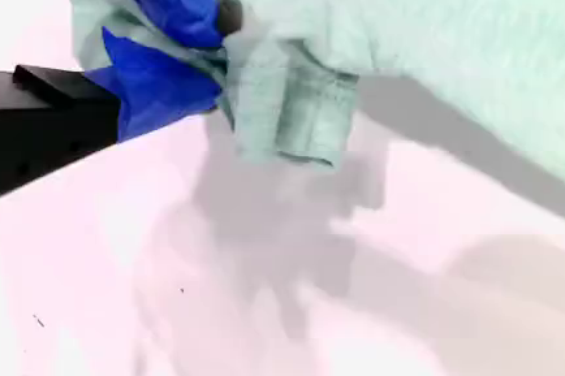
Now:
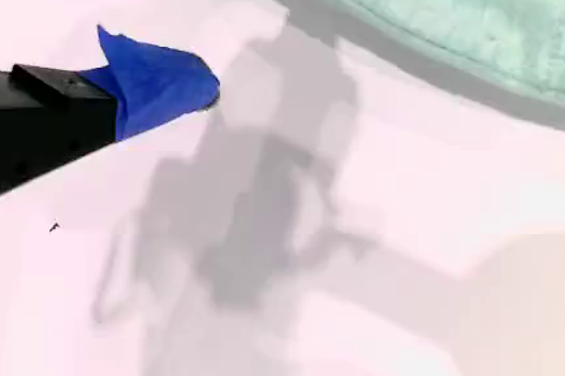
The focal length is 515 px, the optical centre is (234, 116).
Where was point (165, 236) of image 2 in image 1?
out of view
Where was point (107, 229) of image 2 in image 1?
out of view
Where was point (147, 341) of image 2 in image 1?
out of view
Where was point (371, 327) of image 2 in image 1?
out of view
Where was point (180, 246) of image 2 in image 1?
out of view
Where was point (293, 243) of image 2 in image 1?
out of view
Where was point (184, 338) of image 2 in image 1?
out of view
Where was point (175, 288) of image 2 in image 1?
out of view
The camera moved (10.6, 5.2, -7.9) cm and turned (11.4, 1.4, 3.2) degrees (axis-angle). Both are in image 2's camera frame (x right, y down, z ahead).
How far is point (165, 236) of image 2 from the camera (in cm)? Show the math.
In image 1: out of view, so can't triangulate
Depth by eye ~ 16.7 cm
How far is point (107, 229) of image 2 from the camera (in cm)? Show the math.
In image 1: out of view, so can't triangulate
Depth by eye ~ 17.7 cm
